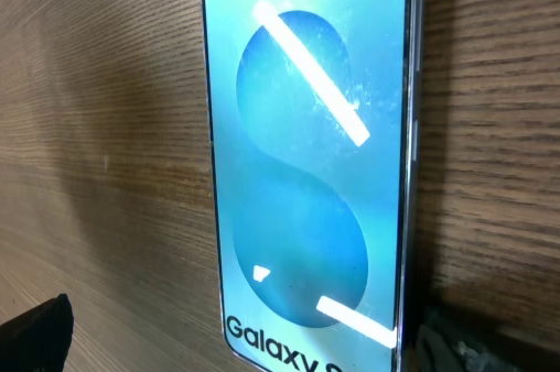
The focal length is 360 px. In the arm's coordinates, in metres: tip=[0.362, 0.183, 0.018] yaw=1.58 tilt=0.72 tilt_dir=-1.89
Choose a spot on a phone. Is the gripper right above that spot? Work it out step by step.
Phone: pixel (312, 50)
Going straight down, the gripper lands at: (293, 284)
Gap right in the picture ≈ 0.005 m
Gap up in the picture ≈ 0.070 m
Picture right, in the arm's axes = (cos(yaw), sin(yaw)) = (cos(1.58), sin(1.58)) = (-0.009, 1.000)
Picture up, in the arm's axes = (-sin(yaw), cos(yaw)) = (-1.000, -0.009)
Move = gap right · picture right + gap up · picture up = 0.005 · (-0.009, 1.000) + 0.070 · (-1.000, -0.009) = (-0.070, 0.004) m
Goal = tip + move = (0.362, 0.183) + (-0.070, 0.004) = (0.292, 0.187) m
Distance to move = √((-0.070)² + 0.004²) = 0.070 m
Lined up (within 0.02 m)? 0.070 ≥ 0.02, so no
